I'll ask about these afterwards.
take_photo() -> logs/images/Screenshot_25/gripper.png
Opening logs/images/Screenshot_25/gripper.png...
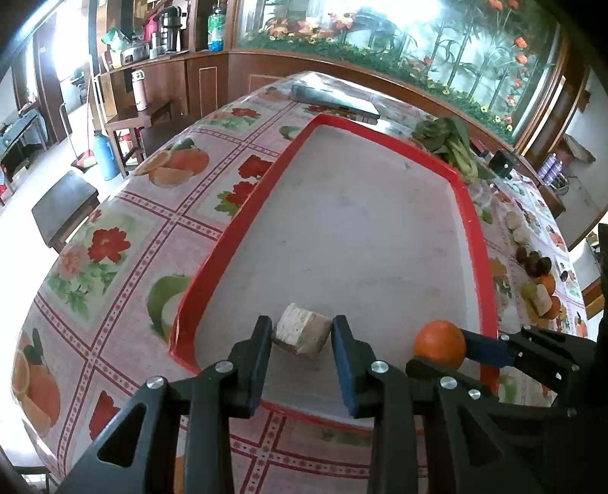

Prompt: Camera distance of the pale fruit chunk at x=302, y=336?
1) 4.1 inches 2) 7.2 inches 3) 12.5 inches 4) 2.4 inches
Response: 1

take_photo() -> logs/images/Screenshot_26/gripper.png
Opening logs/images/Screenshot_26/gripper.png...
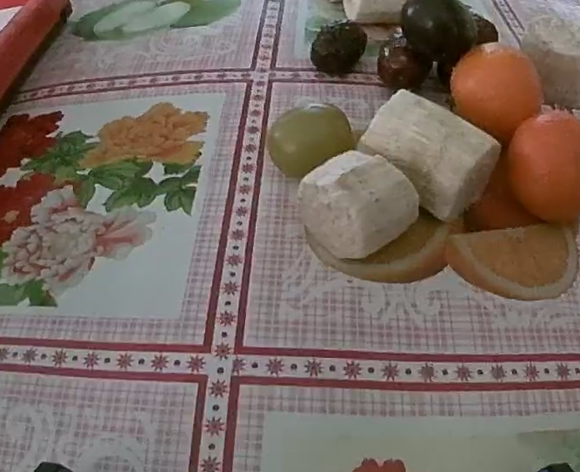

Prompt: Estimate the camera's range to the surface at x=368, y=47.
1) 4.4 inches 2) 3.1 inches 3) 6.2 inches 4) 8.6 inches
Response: 4

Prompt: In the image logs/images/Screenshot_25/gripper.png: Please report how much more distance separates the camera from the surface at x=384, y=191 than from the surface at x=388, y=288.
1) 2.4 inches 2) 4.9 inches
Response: 1

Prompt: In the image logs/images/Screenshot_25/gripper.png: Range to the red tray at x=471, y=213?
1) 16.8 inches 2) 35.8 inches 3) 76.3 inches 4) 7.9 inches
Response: 4

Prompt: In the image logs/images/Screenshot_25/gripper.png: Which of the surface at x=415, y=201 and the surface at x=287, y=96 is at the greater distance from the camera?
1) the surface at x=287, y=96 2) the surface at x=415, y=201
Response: 1

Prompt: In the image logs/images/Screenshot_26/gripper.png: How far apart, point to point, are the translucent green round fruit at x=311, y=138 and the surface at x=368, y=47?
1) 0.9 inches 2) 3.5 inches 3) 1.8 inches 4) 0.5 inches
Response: 2

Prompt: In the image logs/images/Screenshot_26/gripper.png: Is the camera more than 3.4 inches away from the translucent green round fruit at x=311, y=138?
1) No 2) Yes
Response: 2

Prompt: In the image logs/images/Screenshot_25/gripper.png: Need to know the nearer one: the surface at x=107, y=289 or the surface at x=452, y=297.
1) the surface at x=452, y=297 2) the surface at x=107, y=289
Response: 2

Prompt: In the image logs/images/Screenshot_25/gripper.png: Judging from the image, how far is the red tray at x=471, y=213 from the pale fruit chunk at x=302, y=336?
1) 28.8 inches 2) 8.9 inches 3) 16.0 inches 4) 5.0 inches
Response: 2

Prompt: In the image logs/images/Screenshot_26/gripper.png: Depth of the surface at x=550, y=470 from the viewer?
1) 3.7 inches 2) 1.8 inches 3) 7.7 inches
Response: 1

